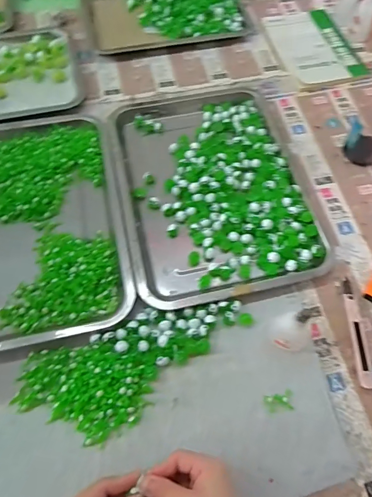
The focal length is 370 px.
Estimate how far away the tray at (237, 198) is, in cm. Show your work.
Endpoints: (204, 93), (241, 295)
Real span ≈ 29.9 cm
Span in the image = √((241 − 204)² + (295 − 93)²) = 205 px
Distance from the camera = focal length × real span ÷ span in the image = 370 × 29.9 ÷ 205 = 54.0 cm
